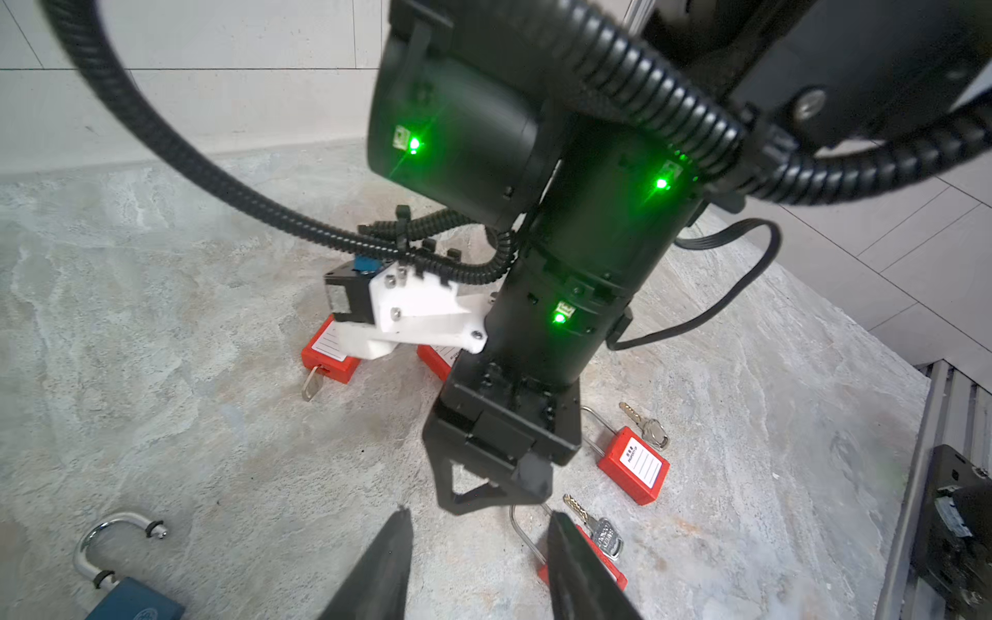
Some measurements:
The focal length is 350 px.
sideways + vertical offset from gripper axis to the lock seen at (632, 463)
right: 0.129 meters / down: 0.133 meters
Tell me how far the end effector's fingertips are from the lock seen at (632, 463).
0.236 meters
